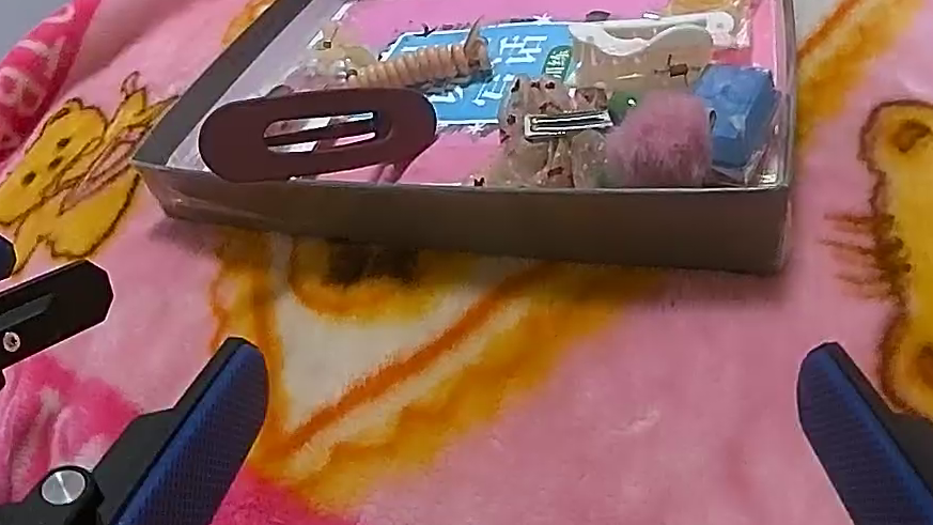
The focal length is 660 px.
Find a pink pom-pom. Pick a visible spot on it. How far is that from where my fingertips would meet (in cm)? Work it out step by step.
Where the fingertips would meet: pixel (539, 349), depth ≈ 12.9 cm
Pink pom-pom: pixel (658, 145), depth ≈ 20.4 cm
Ahead = object depth − fingertip depth = 20.4 − 12.9 = 7.5 cm
Right of the fingertips ≈ 3.8 cm
Down from the fingertips ≈ -4.4 cm
Total distance = √(ahead² + right² + down²) = √(7.5² + 3.8² + (-4.4)²) = 9.5 cm
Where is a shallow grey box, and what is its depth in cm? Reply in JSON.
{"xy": [712, 228], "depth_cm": 20.2}
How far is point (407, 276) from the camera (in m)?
0.246
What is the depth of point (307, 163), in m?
0.249
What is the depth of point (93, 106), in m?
0.450
